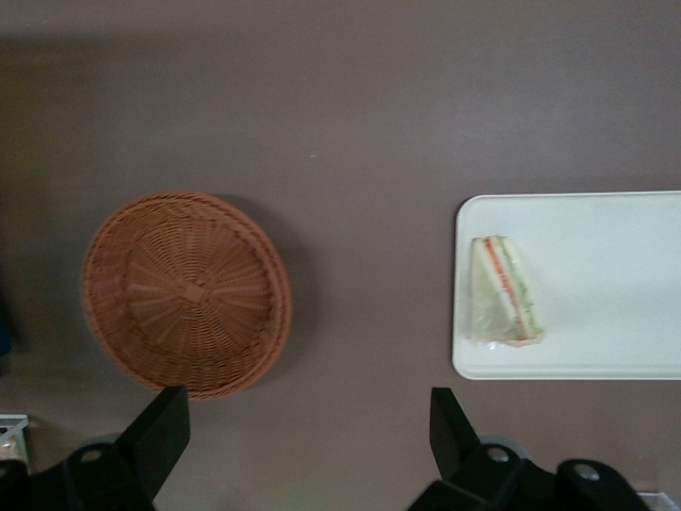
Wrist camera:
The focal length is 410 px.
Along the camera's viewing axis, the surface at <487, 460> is 101 mm out.
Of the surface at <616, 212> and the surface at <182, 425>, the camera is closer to the surface at <182, 425>.
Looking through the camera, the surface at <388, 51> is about 526 mm away.
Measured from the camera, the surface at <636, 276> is 561 mm away.
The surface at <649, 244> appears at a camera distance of 552 mm.
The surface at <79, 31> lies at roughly 547 mm from the camera.
